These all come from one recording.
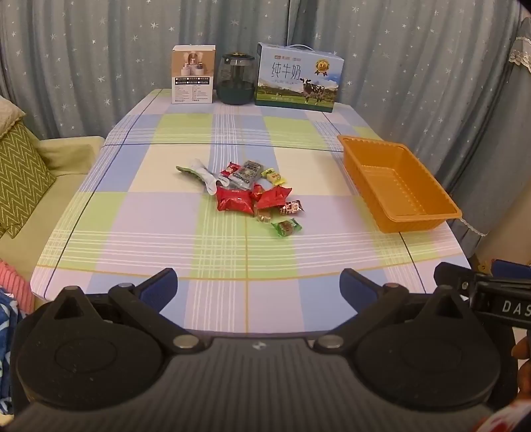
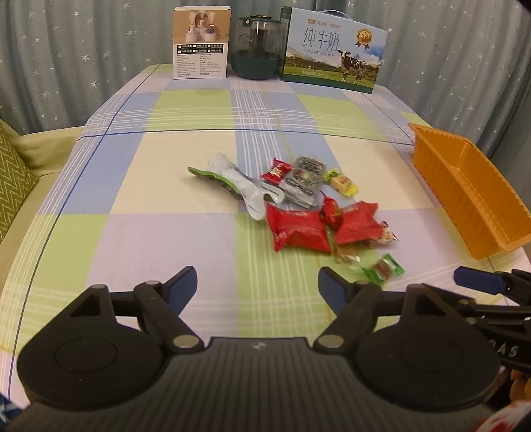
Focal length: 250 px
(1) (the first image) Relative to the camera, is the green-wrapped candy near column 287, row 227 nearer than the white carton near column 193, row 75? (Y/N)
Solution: Y
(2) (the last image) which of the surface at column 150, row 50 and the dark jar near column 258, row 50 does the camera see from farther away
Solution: surface at column 150, row 50
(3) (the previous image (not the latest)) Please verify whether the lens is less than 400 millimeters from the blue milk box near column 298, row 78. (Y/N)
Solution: N
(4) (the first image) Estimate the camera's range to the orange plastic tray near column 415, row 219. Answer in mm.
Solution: 355
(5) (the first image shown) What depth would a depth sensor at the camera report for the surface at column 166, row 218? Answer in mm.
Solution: 384
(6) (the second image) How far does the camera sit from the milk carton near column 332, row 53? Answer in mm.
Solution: 521
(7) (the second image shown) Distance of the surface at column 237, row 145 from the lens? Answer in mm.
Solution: 349
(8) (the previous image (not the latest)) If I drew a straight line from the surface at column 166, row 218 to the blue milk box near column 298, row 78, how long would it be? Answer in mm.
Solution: 612
